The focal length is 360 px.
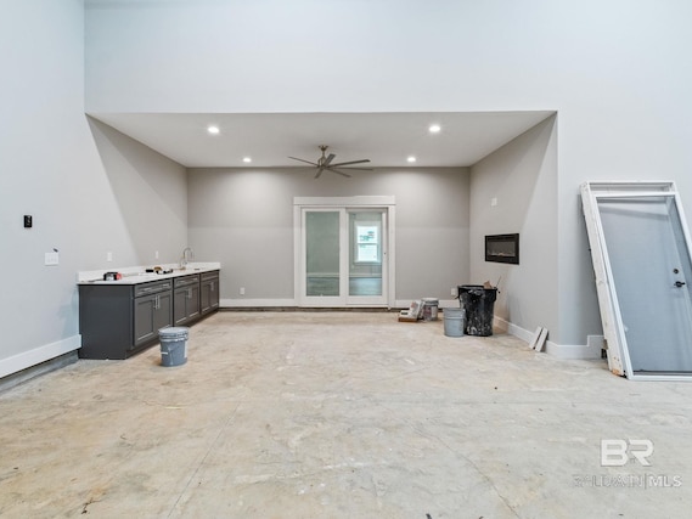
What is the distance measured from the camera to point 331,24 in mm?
4164

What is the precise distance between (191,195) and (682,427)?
742cm

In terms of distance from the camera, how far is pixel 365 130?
489cm

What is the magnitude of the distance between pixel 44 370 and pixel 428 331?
15.5ft

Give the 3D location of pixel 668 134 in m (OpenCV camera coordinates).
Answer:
(3.63, -1.42, 4.22)

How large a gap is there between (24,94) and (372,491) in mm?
4405

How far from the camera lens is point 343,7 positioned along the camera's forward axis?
4162 mm

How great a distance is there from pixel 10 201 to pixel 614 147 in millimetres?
6203

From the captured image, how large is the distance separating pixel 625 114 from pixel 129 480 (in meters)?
5.66

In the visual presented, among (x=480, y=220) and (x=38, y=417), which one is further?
(x=480, y=220)

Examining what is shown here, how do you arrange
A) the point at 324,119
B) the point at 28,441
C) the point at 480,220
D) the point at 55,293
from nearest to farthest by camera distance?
the point at 28,441
the point at 55,293
the point at 324,119
the point at 480,220

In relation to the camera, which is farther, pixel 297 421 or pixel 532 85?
pixel 532 85

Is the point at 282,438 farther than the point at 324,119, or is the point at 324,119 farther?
the point at 324,119

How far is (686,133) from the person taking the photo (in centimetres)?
422

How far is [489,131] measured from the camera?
493cm

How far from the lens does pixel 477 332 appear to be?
518 centimetres

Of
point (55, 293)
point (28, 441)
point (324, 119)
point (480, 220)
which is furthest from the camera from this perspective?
point (480, 220)

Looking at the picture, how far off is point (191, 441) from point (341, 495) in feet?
3.53

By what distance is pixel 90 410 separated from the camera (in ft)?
8.93

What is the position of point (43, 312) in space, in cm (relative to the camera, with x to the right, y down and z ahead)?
(-303, 53, 349)

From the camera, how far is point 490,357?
13.7ft

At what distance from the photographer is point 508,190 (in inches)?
213

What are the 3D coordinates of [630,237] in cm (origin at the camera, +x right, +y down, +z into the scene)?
(308, -24, 403)
